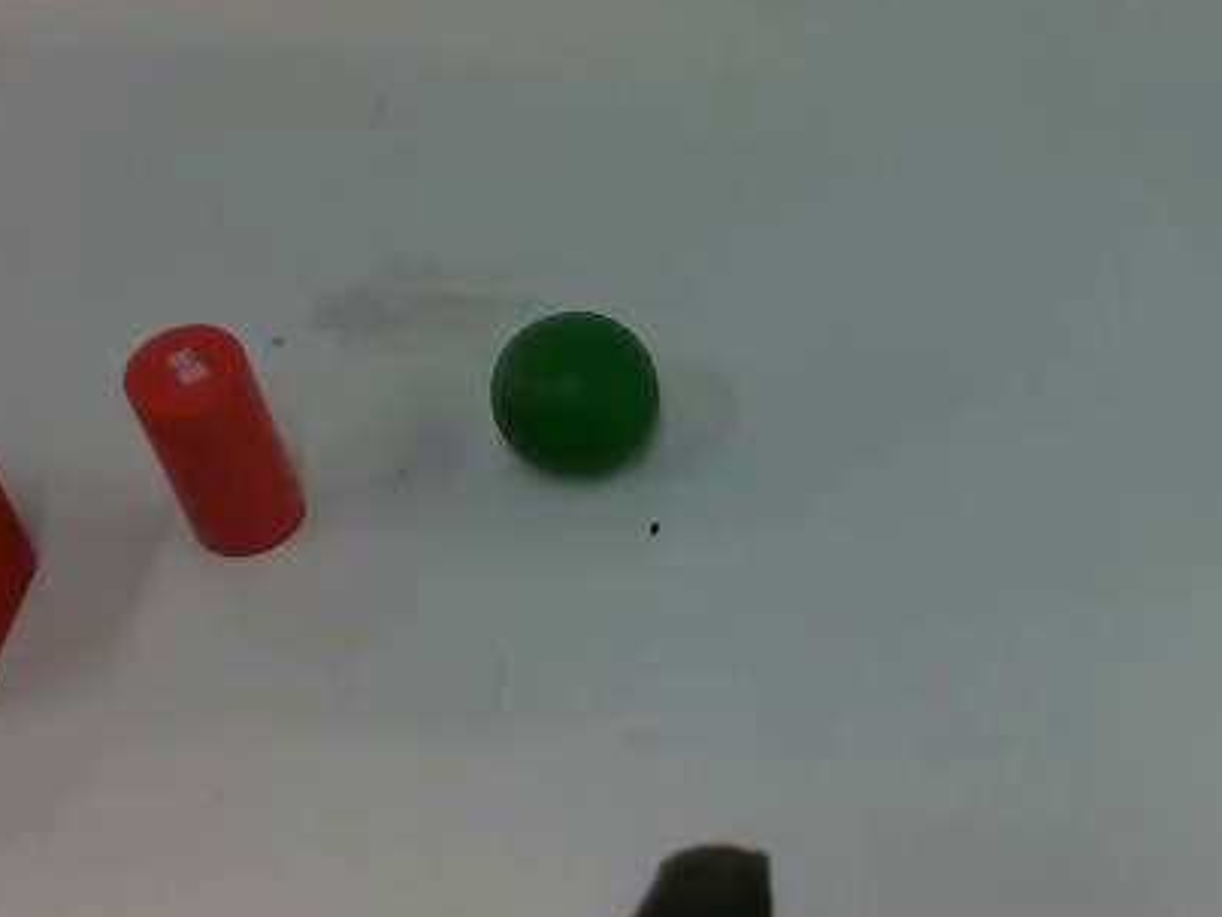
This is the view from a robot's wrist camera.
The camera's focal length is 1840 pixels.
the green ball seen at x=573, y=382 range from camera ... 0.47 m
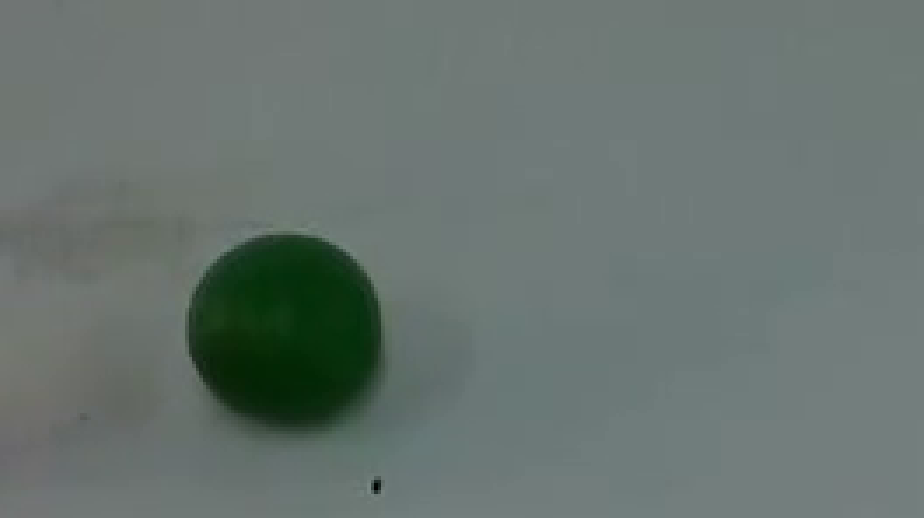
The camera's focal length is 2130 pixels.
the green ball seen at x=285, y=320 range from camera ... 0.47 m
